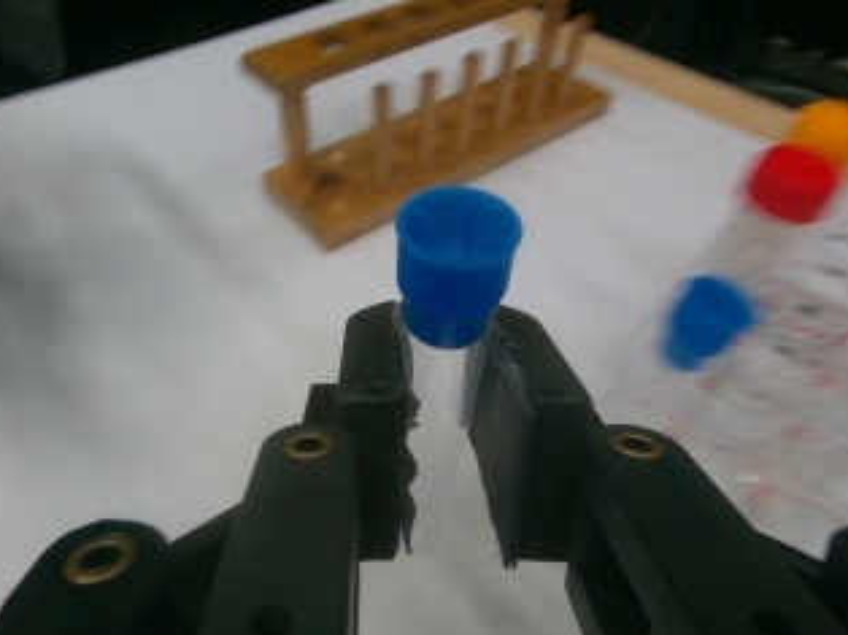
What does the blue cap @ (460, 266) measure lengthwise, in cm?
The actual length of the blue cap @ (460, 266) is close to 1.9 cm.
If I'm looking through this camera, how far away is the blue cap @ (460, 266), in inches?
From the lens, the blue cap @ (460, 266) is about 2.4 in away.
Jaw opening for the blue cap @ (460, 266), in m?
Measured across, the blue cap @ (460, 266) comes to 0.012 m.
